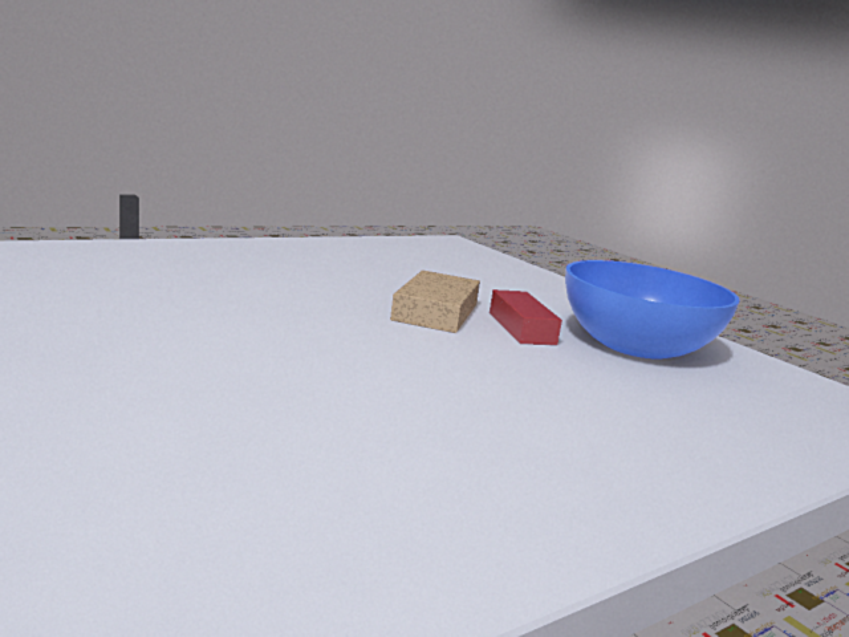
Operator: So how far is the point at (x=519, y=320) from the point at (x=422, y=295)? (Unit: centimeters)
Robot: 7.6
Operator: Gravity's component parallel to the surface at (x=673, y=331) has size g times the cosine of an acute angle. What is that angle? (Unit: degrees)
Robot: 22
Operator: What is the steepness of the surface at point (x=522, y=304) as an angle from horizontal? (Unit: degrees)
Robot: 1
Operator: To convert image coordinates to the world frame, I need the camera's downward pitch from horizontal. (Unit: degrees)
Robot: 17
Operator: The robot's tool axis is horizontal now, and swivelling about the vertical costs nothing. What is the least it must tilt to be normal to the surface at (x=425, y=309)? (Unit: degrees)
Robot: 0
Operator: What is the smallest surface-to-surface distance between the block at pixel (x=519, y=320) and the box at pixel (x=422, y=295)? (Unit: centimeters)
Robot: 1.4
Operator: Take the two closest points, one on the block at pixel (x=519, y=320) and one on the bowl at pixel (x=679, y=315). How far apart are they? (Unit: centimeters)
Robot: 1.5
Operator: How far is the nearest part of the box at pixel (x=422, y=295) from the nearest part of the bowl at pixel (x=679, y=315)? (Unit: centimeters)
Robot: 7.4
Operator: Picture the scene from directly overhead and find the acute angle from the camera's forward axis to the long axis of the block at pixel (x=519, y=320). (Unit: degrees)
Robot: 16
